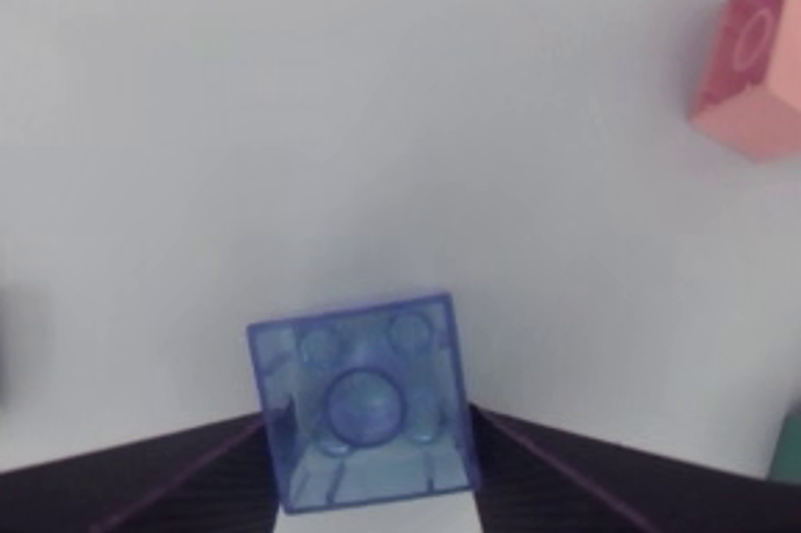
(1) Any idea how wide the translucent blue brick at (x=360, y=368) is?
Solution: 3.8 cm
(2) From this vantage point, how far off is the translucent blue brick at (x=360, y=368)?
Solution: 12.0 cm
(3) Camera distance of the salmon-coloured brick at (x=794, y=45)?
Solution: 8.1 cm
